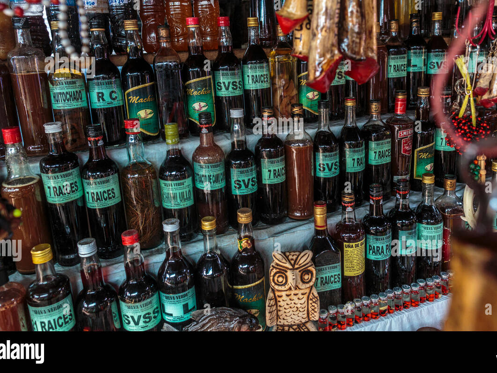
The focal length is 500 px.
Question: Compare the real-world size of the green label near x=143, y=107 and the carved wooden animal figurine. Which is larger?
Answer: The carved wooden animal figurine

Question: Can u tell how long the glass bottle near x=24, y=199 is
Answer: About 278 mm

Question: Length of the straight line joining the bottle with green label near x=64, y=196 and the plastic bottle near x=33, y=7?
Answer: About 431 mm

Question: To grasp the carved wooden animal figurine, what opening width is needed?
Answer: About 103 mm

Question: width of the green label near x=143, y=107?
Answer: About 71 mm

Question: Compute the depth of the bottle with green label near x=64, y=196 in camera coordinates.
Answer: About 967 mm

Question: how wide would u say the glass bottle near x=24, y=199 is
Answer: About 75 mm

